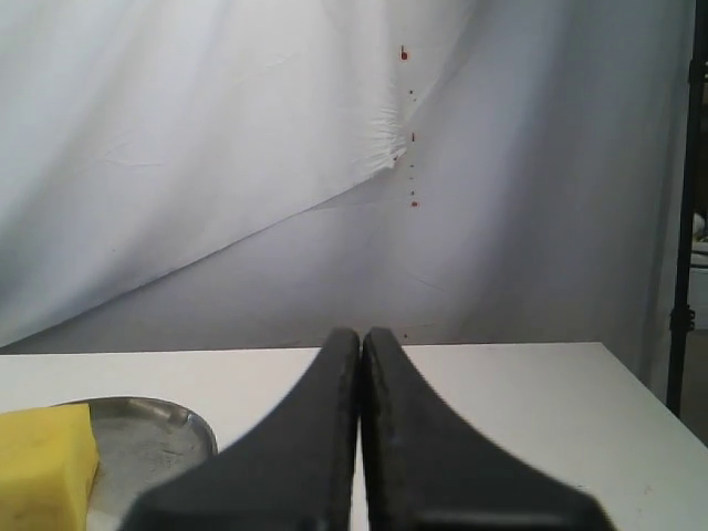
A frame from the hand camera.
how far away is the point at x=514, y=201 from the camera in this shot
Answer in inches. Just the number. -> 36.7
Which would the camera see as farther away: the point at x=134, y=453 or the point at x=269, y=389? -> point at x=269, y=389
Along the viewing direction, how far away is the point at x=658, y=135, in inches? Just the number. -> 35.4
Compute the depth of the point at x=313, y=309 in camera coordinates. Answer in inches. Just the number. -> 38.8
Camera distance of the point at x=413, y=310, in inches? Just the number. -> 38.9
